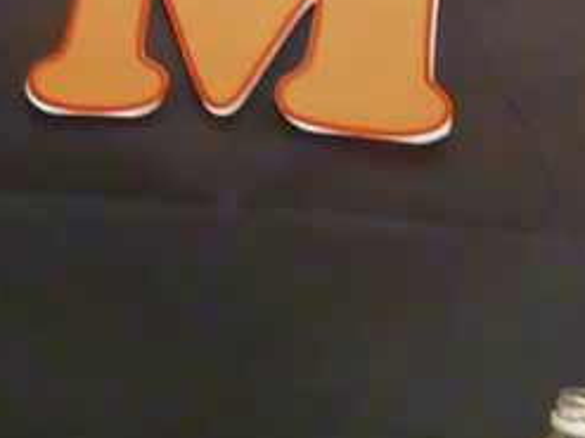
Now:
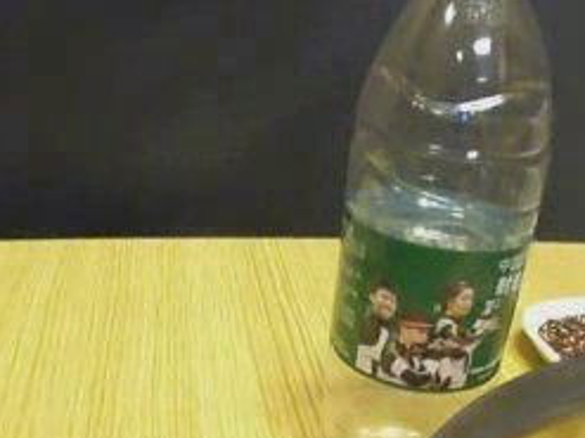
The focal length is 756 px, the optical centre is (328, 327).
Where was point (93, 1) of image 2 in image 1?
[270, 335]
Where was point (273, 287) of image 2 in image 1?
out of view
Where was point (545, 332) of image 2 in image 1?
out of view
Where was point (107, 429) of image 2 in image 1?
out of view
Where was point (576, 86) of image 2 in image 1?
out of view
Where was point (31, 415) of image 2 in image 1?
out of view
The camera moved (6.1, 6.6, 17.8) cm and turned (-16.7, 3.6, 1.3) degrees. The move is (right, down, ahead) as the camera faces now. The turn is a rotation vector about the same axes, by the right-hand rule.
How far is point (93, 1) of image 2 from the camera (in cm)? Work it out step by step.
In image 1: (270, 335)
Lens distortion: too large to triangulate
Depth ≈ 43.1 cm
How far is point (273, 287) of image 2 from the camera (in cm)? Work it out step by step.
In image 1: out of view, so can't triangulate
Depth ≈ 43.8 cm
